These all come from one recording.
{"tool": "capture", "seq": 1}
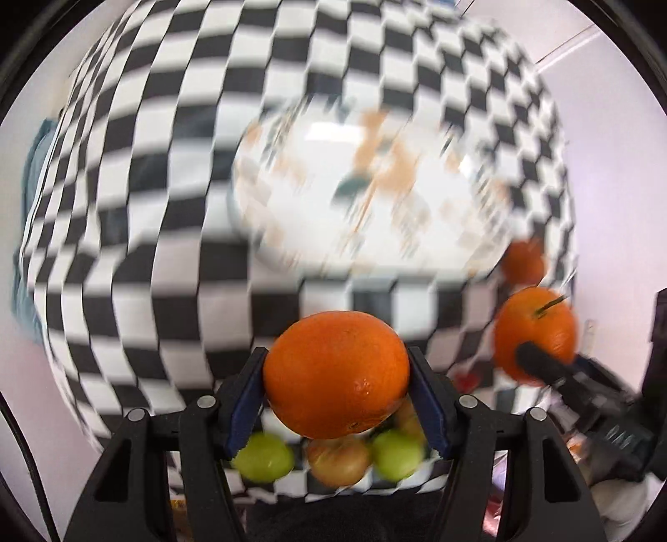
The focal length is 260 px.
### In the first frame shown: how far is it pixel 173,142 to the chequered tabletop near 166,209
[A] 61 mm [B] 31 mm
[A] 61 mm

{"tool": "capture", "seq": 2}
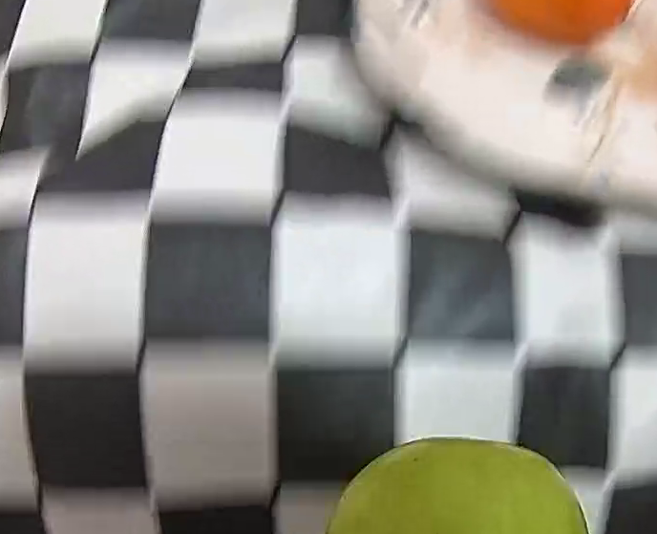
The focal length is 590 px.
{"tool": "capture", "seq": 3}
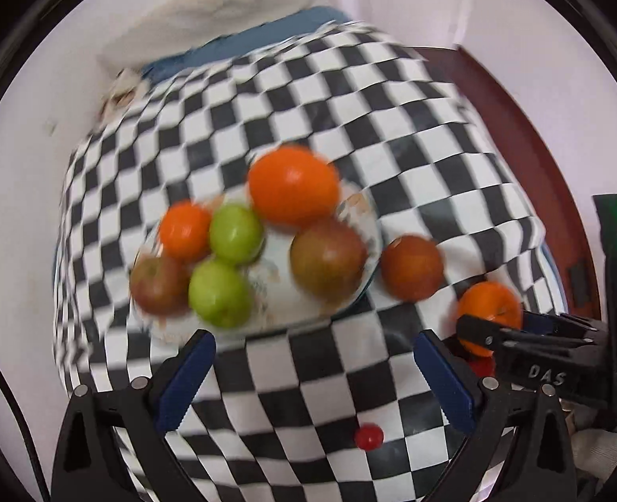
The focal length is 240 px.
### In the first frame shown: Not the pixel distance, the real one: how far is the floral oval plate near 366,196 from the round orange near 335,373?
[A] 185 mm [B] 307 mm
[A] 185 mm

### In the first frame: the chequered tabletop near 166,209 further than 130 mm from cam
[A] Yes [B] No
[A] Yes

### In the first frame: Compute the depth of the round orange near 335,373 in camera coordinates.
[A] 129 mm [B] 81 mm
[B] 81 mm

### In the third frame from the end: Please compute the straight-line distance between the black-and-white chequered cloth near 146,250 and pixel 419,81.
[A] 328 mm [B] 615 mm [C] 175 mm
[A] 328 mm

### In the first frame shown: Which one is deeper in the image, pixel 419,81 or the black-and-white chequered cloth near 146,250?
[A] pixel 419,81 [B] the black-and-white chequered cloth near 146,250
[A] pixel 419,81

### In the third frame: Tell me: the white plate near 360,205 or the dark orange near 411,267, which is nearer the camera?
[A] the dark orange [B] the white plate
[A] the dark orange

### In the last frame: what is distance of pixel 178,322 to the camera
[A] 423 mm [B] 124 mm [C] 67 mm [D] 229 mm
[D] 229 mm

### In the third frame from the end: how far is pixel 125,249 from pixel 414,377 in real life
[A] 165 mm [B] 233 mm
[B] 233 mm

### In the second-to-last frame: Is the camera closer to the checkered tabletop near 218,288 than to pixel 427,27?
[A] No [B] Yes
[B] Yes

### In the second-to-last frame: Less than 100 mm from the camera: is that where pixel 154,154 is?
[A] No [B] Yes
[A] No

